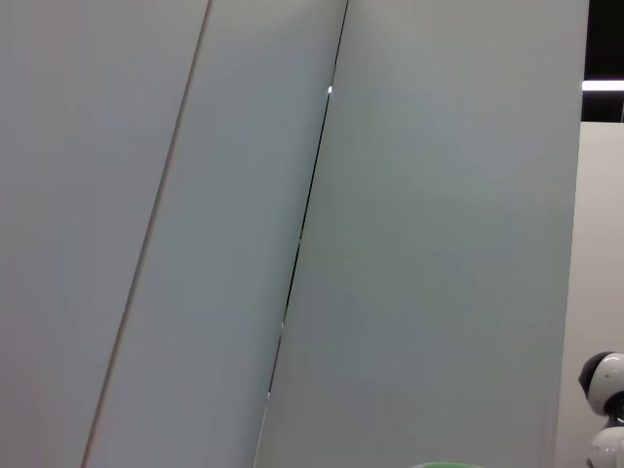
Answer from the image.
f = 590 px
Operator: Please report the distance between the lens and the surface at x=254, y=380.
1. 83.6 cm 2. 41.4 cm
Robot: 1. 83.6 cm
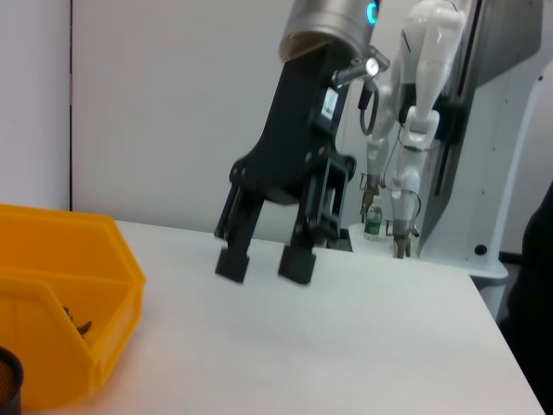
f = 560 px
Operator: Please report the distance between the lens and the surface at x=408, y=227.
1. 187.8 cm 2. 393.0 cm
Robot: 1. 187.8 cm
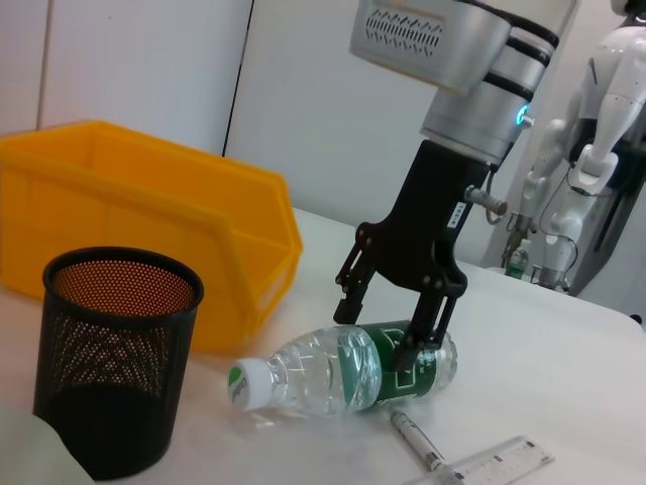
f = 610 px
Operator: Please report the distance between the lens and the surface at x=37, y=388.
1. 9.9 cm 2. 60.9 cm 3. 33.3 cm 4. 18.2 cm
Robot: 3. 33.3 cm
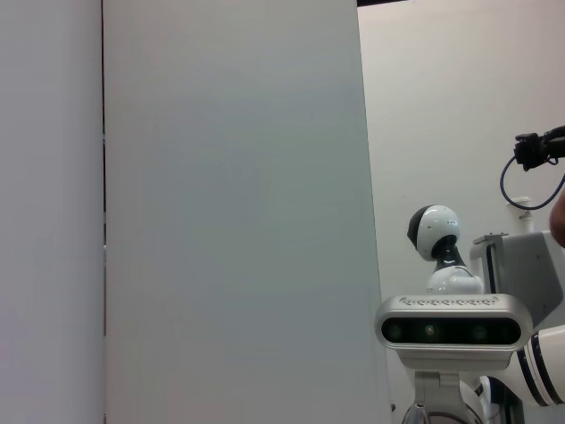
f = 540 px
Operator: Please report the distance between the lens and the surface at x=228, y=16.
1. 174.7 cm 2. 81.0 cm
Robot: 2. 81.0 cm
